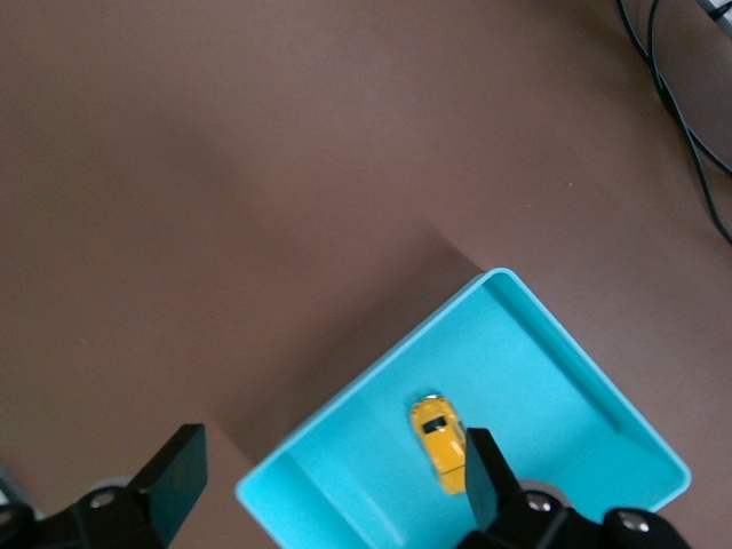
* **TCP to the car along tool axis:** 27 centimeters
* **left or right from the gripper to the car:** right
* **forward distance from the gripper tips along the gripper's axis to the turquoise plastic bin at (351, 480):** 31 centimeters
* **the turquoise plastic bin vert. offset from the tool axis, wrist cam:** 21 centimeters down
